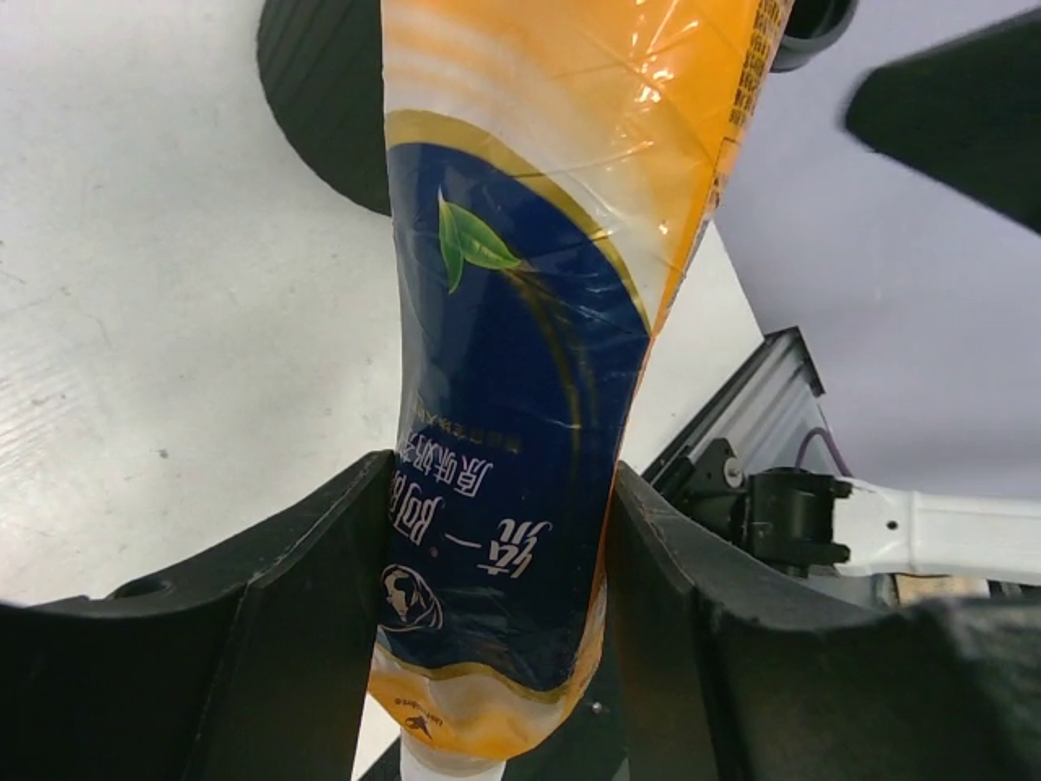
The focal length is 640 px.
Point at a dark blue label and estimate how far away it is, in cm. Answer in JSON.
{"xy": [526, 332], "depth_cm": 10.5}
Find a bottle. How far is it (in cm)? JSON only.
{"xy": [565, 130], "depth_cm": 9.4}
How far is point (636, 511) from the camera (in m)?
0.109
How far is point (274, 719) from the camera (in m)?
0.081
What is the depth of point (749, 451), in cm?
66.0
